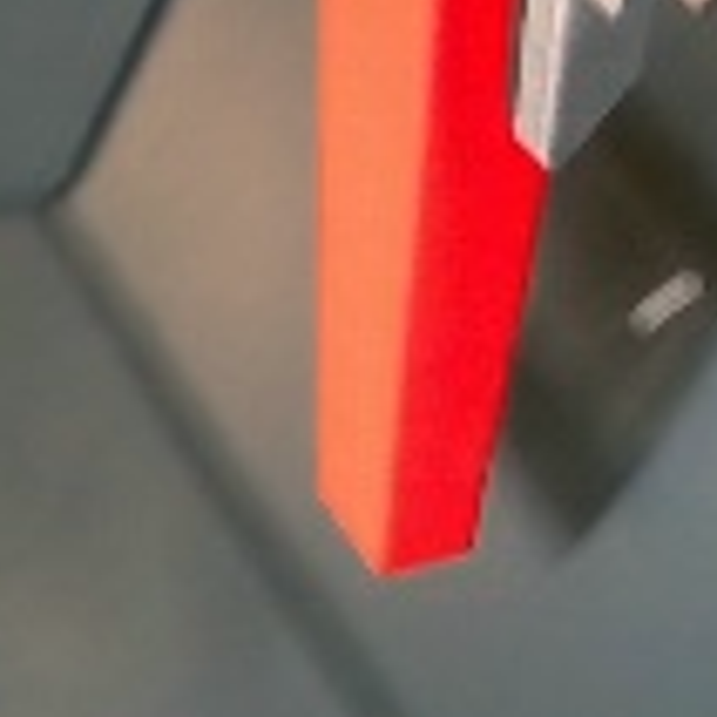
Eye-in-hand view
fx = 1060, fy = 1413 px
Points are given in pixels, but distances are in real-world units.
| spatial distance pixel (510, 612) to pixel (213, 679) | 13.2cm. |
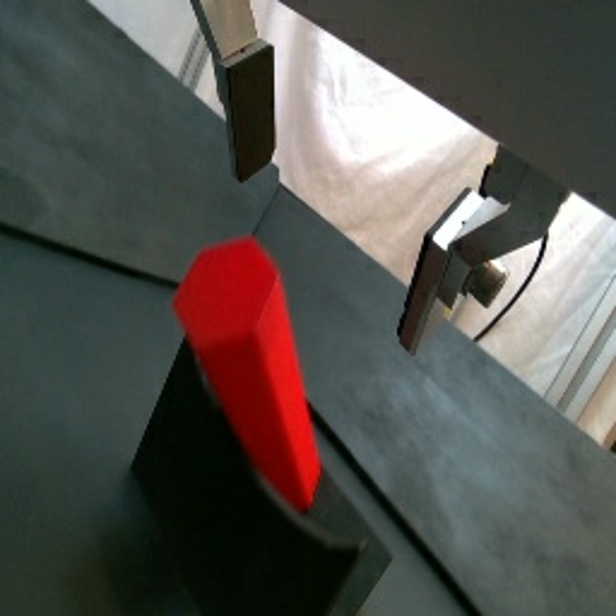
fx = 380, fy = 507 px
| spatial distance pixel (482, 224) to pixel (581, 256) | 51.1cm. |
